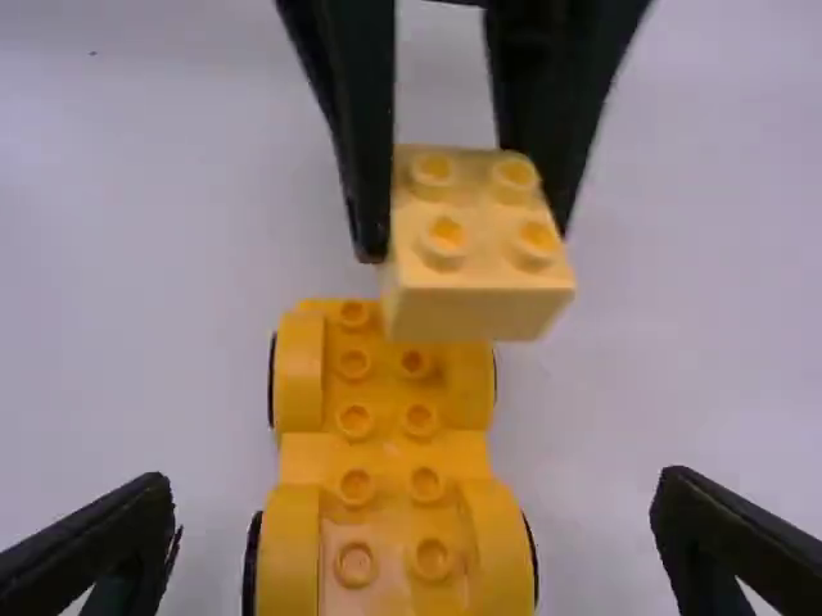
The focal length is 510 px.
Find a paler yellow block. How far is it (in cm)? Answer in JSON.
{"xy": [475, 268], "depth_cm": 8.7}
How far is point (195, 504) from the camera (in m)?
0.130
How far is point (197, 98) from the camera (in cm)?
22.8
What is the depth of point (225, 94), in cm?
23.2
